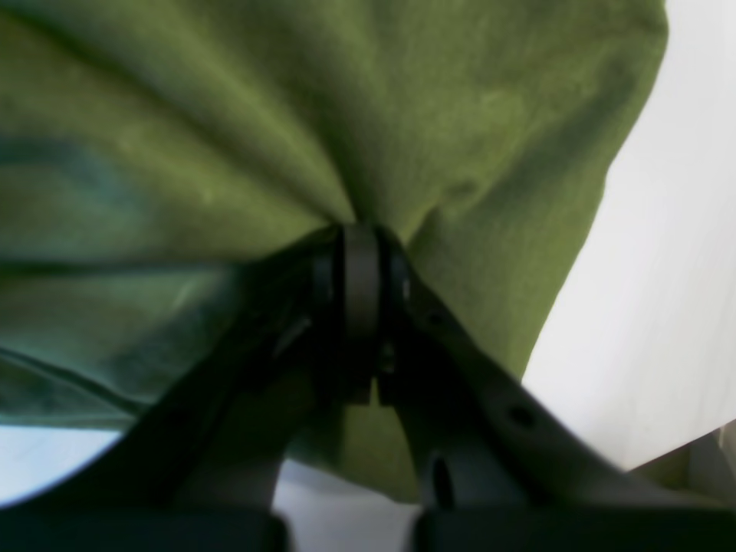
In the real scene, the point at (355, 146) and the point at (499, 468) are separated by 8.4cm, point to point.
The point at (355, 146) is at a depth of 11.1cm.
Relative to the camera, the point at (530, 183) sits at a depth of 13.4cm.
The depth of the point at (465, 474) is 7.0cm.
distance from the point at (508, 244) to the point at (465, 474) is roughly 8.5cm
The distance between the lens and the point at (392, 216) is 12.1cm.
